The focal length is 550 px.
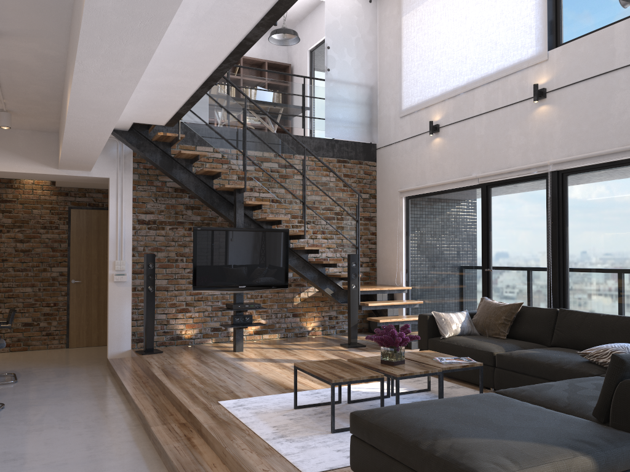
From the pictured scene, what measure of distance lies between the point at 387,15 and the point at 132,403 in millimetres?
6624

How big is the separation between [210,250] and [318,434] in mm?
3329

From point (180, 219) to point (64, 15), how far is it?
13.0 ft

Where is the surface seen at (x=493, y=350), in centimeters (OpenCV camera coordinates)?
(155, 92, 473)

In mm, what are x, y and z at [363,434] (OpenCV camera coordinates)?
(243, 956, 2744)

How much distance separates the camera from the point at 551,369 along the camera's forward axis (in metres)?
4.12

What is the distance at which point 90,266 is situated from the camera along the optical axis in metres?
8.32

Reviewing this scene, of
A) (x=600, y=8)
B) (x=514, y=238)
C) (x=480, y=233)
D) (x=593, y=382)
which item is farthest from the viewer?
(x=480, y=233)

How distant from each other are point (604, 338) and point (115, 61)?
4.16m

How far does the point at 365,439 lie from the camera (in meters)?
2.74

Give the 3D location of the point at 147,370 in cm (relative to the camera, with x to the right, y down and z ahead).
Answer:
(-177, 134, 579)

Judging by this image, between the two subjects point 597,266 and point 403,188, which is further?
point 403,188

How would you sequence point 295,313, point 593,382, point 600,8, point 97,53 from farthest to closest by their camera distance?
point 295,313, point 600,8, point 593,382, point 97,53

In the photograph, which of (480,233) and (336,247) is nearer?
(480,233)

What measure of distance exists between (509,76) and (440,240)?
2.22m

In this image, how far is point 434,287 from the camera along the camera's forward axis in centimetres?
739

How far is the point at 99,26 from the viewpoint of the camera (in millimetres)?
2498

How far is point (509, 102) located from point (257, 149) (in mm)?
2973

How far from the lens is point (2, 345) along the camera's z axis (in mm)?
5866

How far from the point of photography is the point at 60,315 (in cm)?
814

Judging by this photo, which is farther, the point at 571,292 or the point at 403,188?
the point at 403,188

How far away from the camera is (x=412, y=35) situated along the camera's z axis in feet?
25.4

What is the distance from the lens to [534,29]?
581 centimetres
